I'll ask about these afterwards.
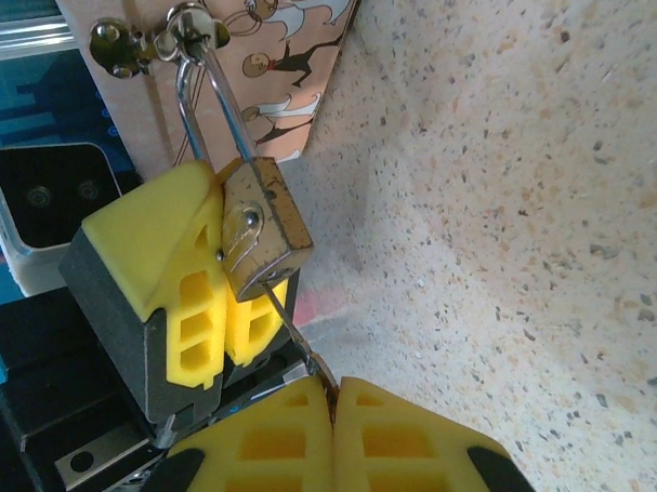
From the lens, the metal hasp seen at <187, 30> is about 0.12 metres away.
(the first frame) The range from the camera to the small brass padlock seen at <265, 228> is 0.10 metres.
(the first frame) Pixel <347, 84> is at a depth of 0.17 metres.
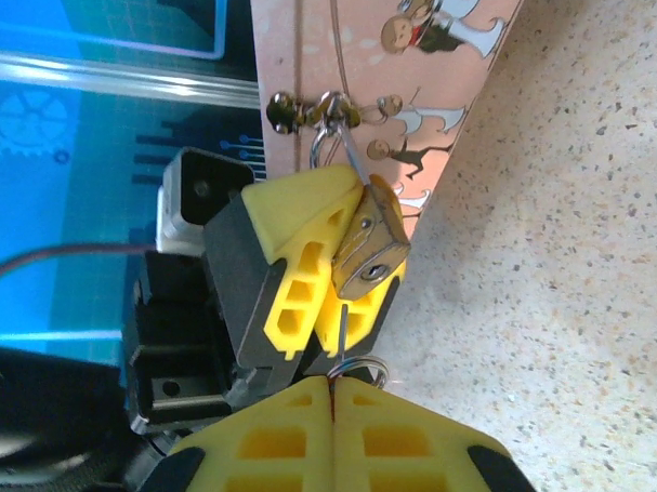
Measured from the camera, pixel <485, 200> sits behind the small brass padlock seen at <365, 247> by 0.10 metres.
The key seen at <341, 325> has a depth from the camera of 0.15 metres.
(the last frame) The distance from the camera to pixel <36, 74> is 0.79 metres.
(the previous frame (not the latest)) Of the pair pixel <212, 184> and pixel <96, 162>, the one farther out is pixel <96, 162>.
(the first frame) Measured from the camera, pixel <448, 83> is 0.12 metres away.
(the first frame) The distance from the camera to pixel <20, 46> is 0.71 metres.
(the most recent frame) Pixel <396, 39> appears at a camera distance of 0.14 metres.
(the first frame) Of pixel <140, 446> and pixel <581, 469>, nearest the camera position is pixel <581, 469>.
